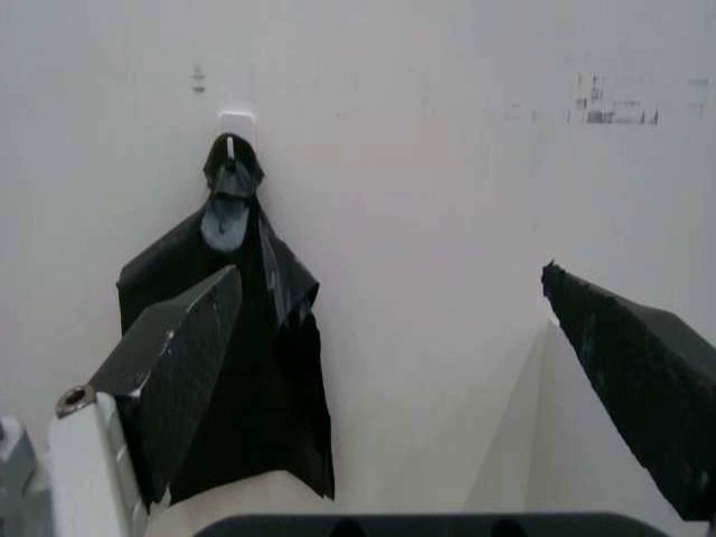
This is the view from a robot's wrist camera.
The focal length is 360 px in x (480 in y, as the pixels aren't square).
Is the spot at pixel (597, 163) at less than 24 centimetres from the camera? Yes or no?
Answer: No.
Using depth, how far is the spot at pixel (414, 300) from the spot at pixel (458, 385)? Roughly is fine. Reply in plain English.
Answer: The distance from the spot at pixel (414, 300) to the spot at pixel (458, 385) is 14 centimetres.
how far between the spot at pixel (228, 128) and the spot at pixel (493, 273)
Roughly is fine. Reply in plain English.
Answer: The segment joining the spot at pixel (228, 128) and the spot at pixel (493, 273) has a length of 43 centimetres.
